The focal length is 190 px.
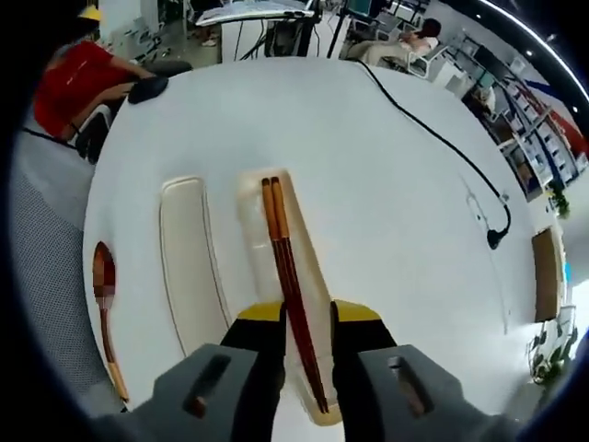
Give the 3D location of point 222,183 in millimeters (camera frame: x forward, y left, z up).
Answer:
(186, 85, 32)

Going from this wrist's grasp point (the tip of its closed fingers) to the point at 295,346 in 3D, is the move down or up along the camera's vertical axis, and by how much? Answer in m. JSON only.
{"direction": "down", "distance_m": 0.051}

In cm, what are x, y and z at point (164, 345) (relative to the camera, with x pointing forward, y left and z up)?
(11.0, 12.7, -11.9)

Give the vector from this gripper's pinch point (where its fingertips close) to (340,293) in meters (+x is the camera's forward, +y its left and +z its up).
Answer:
(0.034, -0.021, -0.015)

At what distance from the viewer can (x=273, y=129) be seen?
0.229 metres

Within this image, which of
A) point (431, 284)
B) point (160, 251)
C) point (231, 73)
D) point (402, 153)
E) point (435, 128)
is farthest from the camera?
point (435, 128)

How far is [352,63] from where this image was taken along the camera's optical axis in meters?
0.397

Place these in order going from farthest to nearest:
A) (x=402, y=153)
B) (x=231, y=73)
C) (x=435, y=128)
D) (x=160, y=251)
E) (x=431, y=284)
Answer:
1. (x=435, y=128)
2. (x=231, y=73)
3. (x=402, y=153)
4. (x=431, y=284)
5. (x=160, y=251)

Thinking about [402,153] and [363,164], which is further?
[402,153]

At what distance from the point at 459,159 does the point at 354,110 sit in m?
0.251

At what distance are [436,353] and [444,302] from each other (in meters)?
0.064

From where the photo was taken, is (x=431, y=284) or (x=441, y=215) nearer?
(x=431, y=284)

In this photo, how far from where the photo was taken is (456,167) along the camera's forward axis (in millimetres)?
286

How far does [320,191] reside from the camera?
202 millimetres

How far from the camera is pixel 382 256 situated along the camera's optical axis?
0.601 feet

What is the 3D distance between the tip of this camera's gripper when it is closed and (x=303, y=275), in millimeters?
29

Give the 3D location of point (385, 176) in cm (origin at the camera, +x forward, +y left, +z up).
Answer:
(22.8, -10.2, 4.9)

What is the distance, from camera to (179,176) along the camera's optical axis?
0.181 metres

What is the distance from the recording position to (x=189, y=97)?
0.241 metres

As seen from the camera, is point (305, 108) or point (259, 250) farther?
point (305, 108)

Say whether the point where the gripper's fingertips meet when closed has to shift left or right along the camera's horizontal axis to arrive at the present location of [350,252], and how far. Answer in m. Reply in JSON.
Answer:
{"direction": "right", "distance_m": 0.032}

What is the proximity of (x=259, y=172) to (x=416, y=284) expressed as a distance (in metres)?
0.206

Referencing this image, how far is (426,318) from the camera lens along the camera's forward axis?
161 millimetres

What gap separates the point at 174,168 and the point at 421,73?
277.9 cm

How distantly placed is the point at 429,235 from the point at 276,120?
0.811ft

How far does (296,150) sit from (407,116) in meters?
0.264

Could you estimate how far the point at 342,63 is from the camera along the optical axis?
379mm
